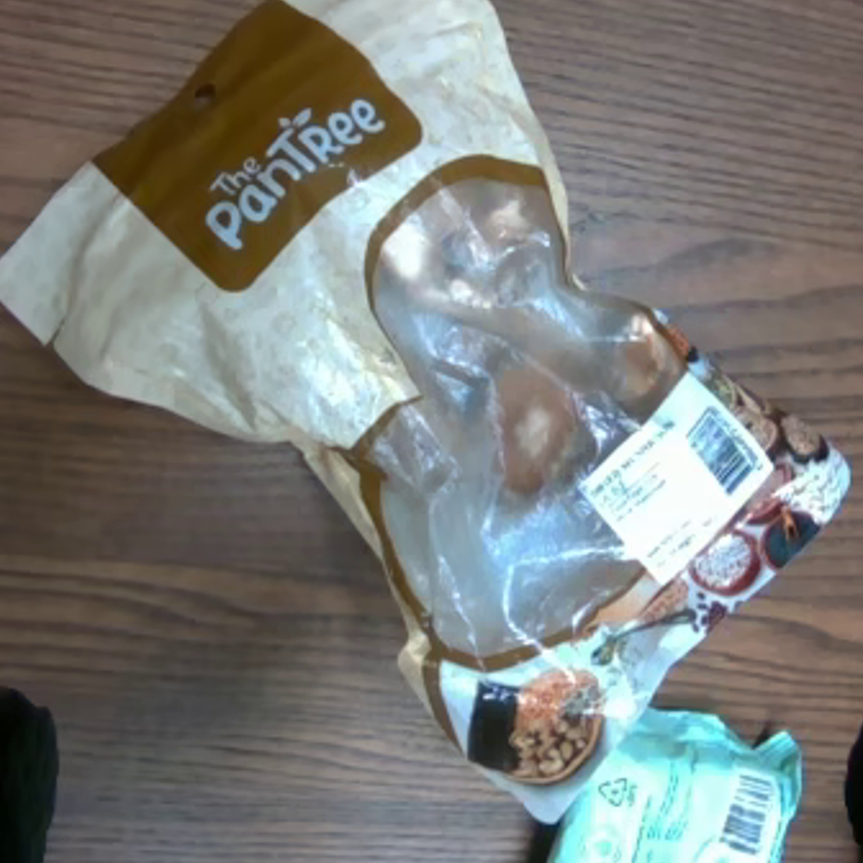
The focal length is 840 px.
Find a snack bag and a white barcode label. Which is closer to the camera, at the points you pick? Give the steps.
Snack bag: pixel (283, 273), depth: about 19.9 cm
White barcode label: pixel (674, 484), depth: about 23.3 cm
Depths: 19.9 < 23.3
Closer: snack bag
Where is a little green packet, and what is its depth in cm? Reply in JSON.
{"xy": [684, 810], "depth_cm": 25.8}
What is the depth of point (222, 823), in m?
0.26
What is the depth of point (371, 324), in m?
0.21
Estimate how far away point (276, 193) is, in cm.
20.0
